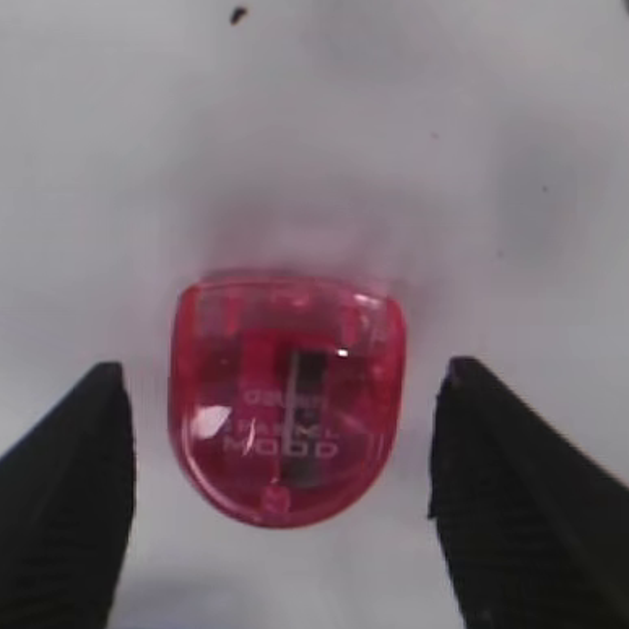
how much do i slide the jaws over and up or down so they're lined up on the red pencil sharpener
Use a full sentence. In its own frame, the gripper should go toward the red pencil sharpener by 1 mm right and 2 mm down.
Find the depth of the red pencil sharpener. Use a full sentence. Looking through the camera, the red pencil sharpener is about 121 mm away.
